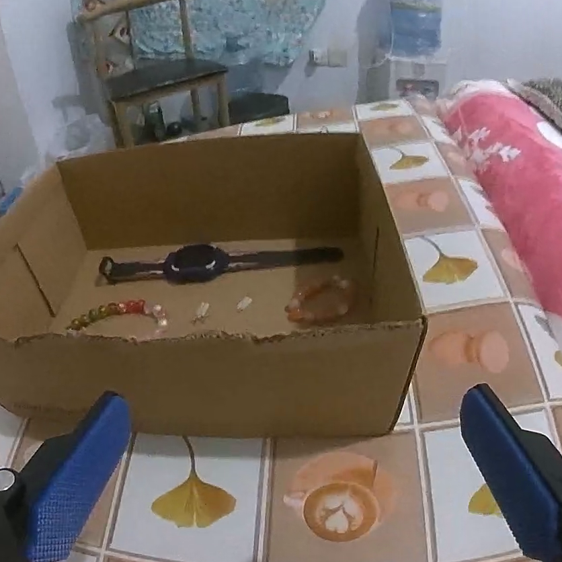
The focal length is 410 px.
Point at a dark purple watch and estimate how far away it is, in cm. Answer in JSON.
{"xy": [204, 261], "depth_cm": 36.7}
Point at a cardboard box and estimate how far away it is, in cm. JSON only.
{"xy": [238, 374], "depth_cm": 20.0}
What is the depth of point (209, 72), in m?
1.208
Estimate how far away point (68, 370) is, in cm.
20.5
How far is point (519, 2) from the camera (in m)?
1.395
